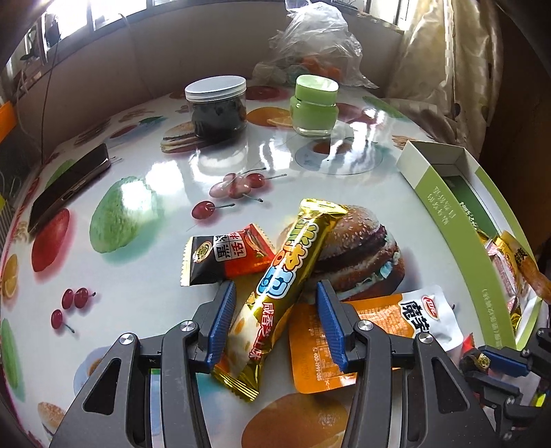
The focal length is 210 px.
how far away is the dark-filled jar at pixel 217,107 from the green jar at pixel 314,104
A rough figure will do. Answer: 10 centimetres
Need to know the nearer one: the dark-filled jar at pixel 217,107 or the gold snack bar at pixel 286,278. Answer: The gold snack bar
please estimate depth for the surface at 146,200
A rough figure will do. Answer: 17 centimetres
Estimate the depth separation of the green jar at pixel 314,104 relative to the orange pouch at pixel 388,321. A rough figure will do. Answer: 8 centimetres
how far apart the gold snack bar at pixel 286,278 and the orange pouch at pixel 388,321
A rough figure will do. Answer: 7 centimetres
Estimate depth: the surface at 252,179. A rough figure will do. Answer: 18 centimetres
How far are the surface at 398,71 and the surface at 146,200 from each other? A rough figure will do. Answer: 74 centimetres
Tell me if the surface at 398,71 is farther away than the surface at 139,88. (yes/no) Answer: Yes
